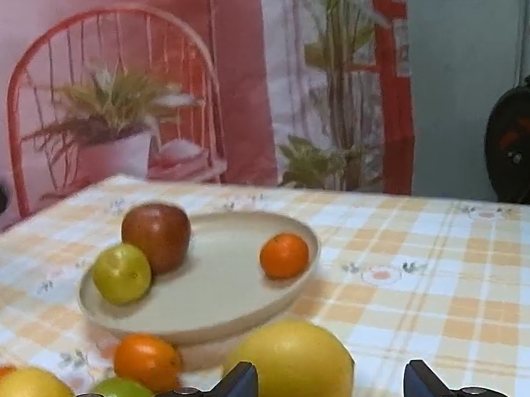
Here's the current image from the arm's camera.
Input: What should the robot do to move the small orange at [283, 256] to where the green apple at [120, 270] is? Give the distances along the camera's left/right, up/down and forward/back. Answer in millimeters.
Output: Left by 123 mm / down by 10 mm / back by 24 mm
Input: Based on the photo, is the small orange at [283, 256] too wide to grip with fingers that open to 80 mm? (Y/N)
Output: N
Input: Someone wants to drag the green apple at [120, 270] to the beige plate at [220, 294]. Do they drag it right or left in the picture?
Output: Right
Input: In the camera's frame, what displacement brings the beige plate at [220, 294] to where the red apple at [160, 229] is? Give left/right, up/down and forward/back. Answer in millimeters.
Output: Left by 54 mm / up by 51 mm / forward by 10 mm
